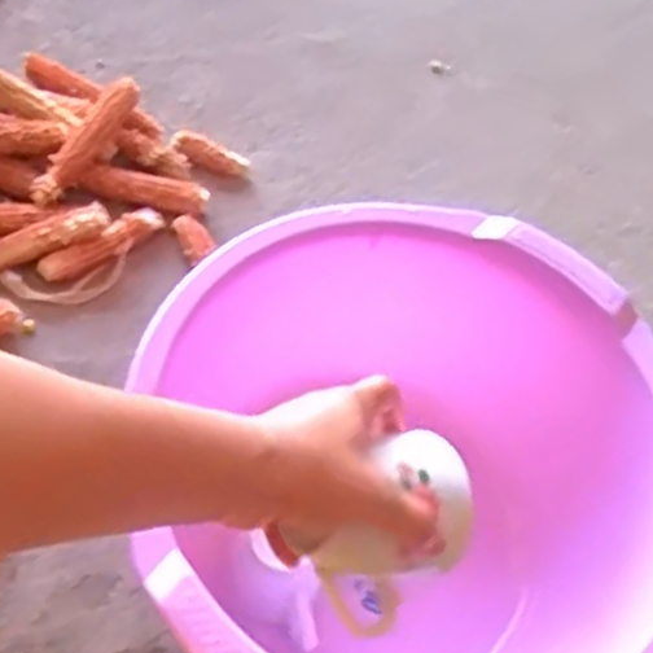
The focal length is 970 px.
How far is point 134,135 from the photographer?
0.907m

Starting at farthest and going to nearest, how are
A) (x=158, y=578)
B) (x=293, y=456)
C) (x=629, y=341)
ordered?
(x=629, y=341) > (x=158, y=578) > (x=293, y=456)

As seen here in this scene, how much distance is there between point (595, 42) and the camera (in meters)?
1.134

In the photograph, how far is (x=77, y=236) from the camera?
2.722ft

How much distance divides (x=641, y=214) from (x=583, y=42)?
0.828ft

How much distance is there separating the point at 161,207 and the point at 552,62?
1.618ft

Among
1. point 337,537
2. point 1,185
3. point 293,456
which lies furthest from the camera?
point 1,185

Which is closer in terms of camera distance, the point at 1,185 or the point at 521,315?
the point at 521,315

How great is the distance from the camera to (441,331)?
28.95 inches

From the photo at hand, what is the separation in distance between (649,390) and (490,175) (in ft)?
1.199

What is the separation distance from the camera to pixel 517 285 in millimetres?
719

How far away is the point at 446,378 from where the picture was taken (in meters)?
0.741

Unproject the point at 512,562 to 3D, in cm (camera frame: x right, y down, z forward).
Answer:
(13.1, 16.9, 73.0)

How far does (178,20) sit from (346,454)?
0.740m

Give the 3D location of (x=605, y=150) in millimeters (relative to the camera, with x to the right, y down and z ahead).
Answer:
(285, -182, 1040)

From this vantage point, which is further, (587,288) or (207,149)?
(207,149)

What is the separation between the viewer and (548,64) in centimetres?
110.0

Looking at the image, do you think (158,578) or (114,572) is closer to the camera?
(158,578)

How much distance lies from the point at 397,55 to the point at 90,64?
32.8cm

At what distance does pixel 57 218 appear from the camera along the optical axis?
0.827 metres

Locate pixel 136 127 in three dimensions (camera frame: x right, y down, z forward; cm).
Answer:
(-18.1, -19.0, 90.9)

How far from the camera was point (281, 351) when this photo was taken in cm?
70.6

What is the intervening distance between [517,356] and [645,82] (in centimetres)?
53.0
